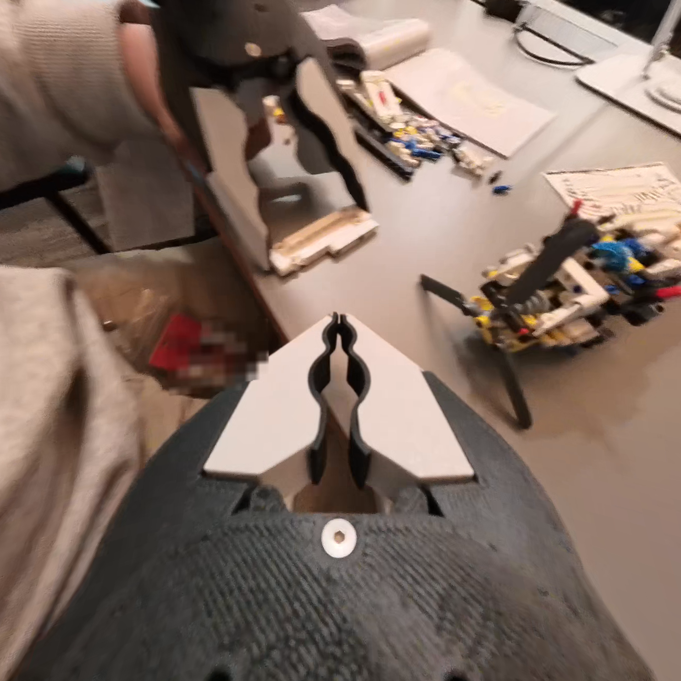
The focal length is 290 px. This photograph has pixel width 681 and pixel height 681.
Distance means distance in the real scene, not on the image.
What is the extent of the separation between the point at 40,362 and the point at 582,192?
1.454 feet

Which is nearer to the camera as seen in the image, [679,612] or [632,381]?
[679,612]

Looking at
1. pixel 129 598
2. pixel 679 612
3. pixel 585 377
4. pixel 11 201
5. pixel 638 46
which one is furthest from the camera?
pixel 638 46

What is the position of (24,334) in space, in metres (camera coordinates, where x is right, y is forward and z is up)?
(-0.176, 0.159, 0.003)

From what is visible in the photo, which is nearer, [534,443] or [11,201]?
[534,443]

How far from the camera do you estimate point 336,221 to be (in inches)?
8.81

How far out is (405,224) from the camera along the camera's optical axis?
0.781 ft

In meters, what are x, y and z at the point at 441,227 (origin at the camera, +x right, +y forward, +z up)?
(0.085, 0.239, 0.095)

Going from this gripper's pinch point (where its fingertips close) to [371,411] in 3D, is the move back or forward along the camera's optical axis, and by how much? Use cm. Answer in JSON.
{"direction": "back", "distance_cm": 7.3}

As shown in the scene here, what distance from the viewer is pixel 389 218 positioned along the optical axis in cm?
24.0

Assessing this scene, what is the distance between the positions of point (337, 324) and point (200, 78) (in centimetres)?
15.6

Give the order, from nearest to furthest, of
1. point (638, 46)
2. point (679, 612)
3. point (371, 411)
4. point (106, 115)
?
1. point (371, 411)
2. point (679, 612)
3. point (106, 115)
4. point (638, 46)

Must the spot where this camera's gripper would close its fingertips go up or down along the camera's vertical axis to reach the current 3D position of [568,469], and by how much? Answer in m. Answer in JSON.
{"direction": "down", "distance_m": 0.086}

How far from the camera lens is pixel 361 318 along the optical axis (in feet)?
0.635

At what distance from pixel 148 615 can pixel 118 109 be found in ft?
0.979

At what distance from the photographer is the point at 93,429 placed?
0.564 ft

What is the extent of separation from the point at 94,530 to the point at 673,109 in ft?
2.345

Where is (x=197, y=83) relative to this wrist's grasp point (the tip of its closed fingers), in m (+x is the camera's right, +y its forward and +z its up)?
(-0.077, 0.001, 0.124)

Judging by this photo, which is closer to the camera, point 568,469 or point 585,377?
point 568,469

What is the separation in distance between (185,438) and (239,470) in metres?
0.018

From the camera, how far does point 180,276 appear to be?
0.956 ft

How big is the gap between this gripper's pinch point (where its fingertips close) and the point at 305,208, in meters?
0.130

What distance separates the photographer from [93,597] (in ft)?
0.151

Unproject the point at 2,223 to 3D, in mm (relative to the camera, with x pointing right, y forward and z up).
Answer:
(-1280, 1083, 444)

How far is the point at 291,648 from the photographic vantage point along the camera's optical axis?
0.127 ft

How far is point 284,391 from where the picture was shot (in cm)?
8.6

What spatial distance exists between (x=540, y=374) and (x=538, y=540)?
0.527 feet
